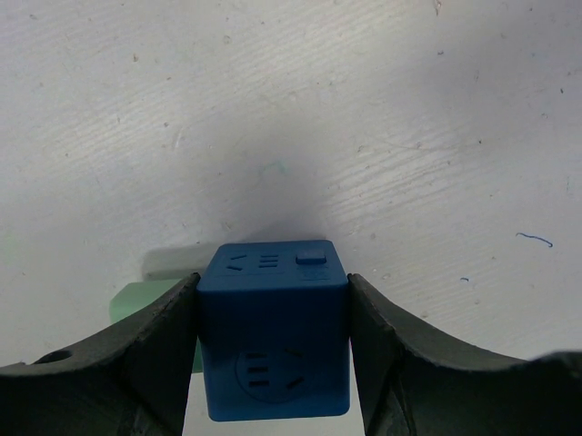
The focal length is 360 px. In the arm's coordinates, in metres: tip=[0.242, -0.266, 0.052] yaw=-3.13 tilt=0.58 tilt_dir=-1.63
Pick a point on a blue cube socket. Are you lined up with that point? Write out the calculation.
Blue cube socket: at (274, 297)
Where the gripper would land: (277, 279)
Gap right in the image: about -0.001 m
Gap up in the image: about 0.004 m
Image right, in the arm's axes = (cos(yaw), sin(yaw)) = (cos(-3.13), sin(-3.13)) = (-1.000, -0.012)
Image up, in the arm's axes = (-sin(yaw), cos(yaw)) = (0.012, -1.000)
Move = gap right * image right + gap up * image up = -0.001 * (-1.000, -0.012) + 0.004 * (0.012, -1.000) = (0.001, -0.004) m
Goal = tip + move = (0.242, -0.266) + (0.001, -0.004) = (0.243, -0.270) m
Length of the move = sqrt(0.001^2 + (-0.004)^2) = 0.004 m
Lined up (within 0.02 m)? 0.004 < 0.02, so yes
